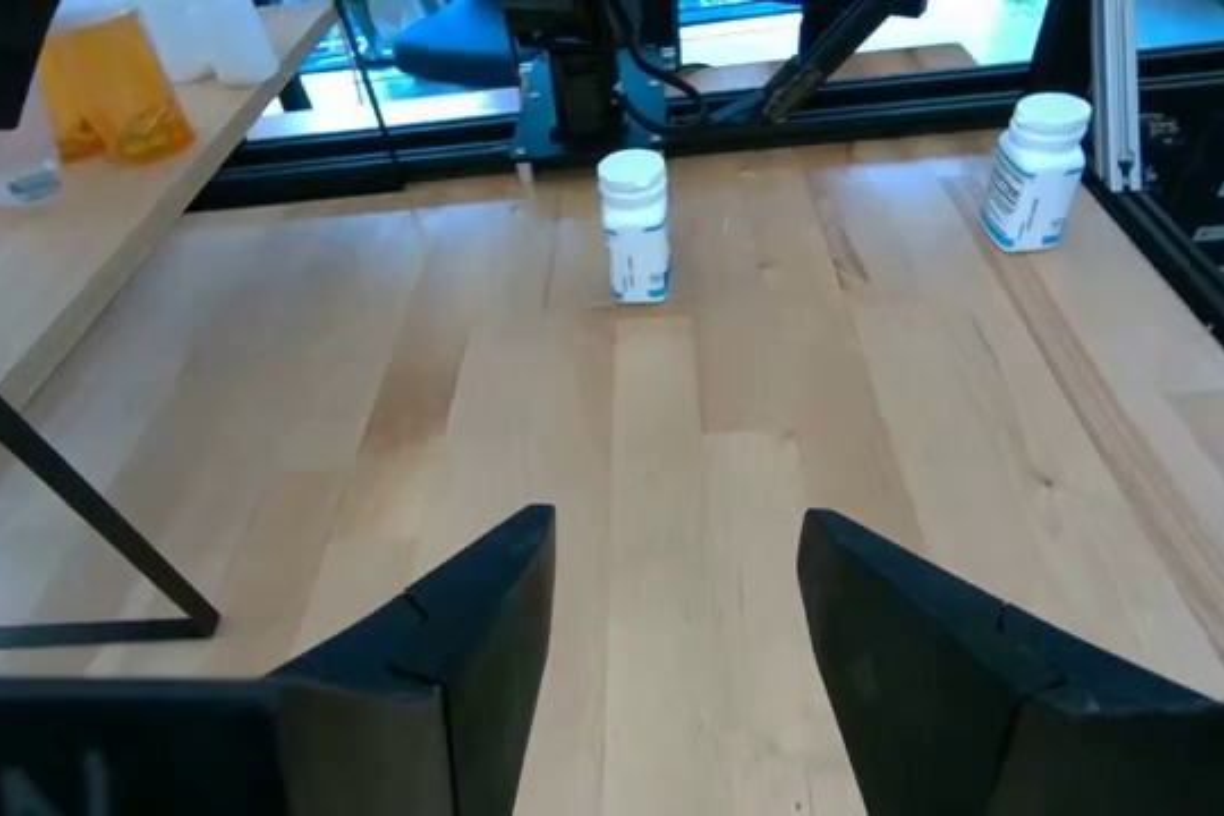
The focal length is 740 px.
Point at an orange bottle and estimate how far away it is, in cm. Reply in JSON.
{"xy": [98, 57], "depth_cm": 31.5}
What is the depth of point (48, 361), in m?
0.260
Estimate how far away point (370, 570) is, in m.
0.349
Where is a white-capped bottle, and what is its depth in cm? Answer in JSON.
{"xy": [7, 159], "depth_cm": 30.5}
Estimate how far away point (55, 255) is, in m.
0.297
